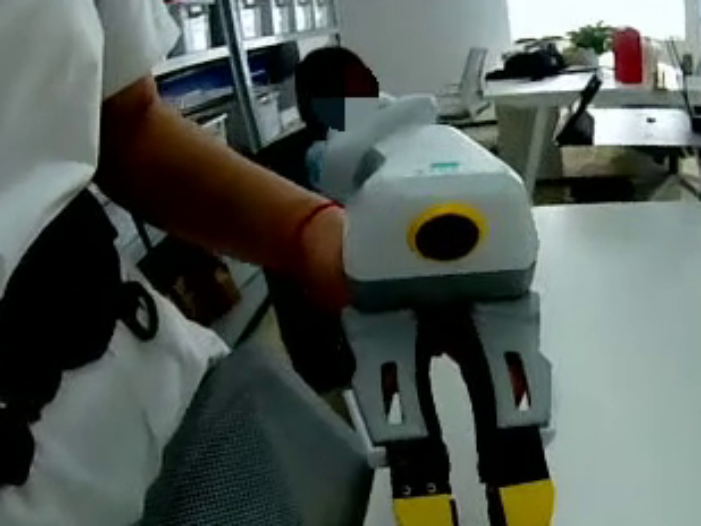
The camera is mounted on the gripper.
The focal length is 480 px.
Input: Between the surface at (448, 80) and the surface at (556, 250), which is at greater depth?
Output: the surface at (448, 80)
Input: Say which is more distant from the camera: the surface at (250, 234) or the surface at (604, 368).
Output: the surface at (604, 368)
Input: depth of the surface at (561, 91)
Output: 190.4 cm
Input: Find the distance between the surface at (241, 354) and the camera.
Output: 36.8 cm
